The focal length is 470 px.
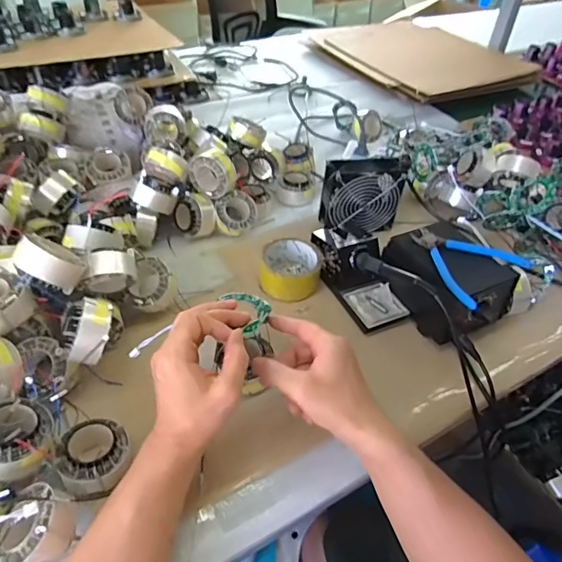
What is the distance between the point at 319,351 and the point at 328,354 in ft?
0.042

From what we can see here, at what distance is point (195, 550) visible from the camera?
43.5 cm

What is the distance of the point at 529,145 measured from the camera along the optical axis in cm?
102.4

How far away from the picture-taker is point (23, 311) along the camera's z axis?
0.491 m

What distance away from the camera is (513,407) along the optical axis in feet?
3.434

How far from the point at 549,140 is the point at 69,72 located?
1050 millimetres

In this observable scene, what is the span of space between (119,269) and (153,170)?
0.215 metres

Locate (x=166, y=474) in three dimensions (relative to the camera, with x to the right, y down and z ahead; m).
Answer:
(-0.095, 0.161, 0.399)

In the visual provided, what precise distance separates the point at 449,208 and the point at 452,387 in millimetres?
379

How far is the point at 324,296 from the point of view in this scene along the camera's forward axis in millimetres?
673

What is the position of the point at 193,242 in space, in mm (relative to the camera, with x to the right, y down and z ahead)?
(-137, -61, 739)

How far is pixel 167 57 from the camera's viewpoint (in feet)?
3.857

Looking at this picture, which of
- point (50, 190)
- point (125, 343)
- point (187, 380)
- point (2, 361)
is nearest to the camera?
point (187, 380)

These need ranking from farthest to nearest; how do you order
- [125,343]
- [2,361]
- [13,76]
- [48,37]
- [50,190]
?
[48,37], [13,76], [50,190], [125,343], [2,361]

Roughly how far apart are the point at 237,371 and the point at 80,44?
100.4 centimetres

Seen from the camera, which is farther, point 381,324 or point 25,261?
point 381,324

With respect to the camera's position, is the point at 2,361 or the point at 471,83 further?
the point at 471,83

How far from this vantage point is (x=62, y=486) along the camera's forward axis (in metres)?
0.453

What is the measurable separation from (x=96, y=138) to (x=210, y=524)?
0.662m

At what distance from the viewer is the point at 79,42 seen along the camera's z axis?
109.8 centimetres

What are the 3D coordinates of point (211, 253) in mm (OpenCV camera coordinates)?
(-106, -42, 725)

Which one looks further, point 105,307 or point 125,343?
point 125,343

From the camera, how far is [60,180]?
0.674 meters
